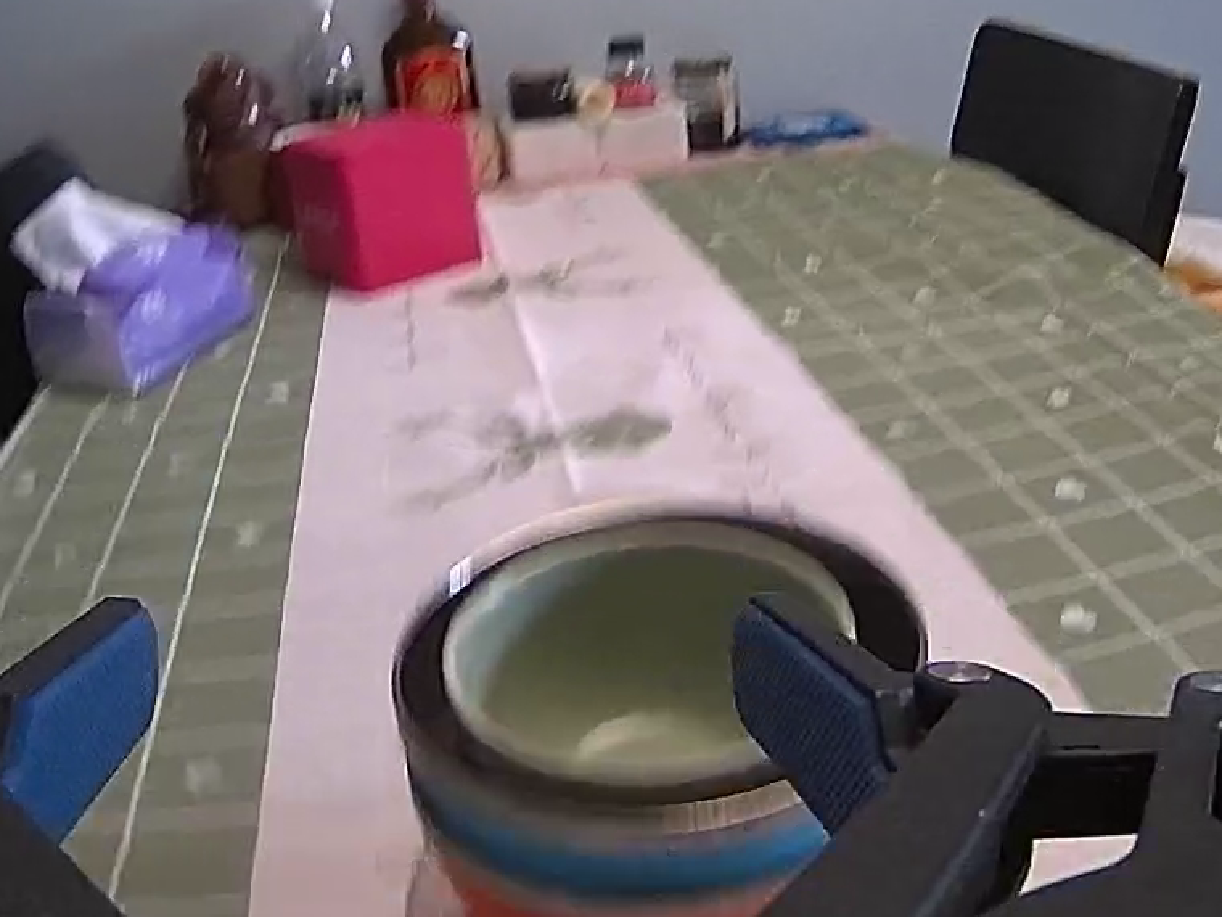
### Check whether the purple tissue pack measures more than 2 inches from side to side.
yep

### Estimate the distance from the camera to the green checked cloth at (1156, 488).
19.7 inches

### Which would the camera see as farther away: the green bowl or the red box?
the red box

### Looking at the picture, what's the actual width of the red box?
6.3 inches

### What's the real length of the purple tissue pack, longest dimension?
7.1 inches

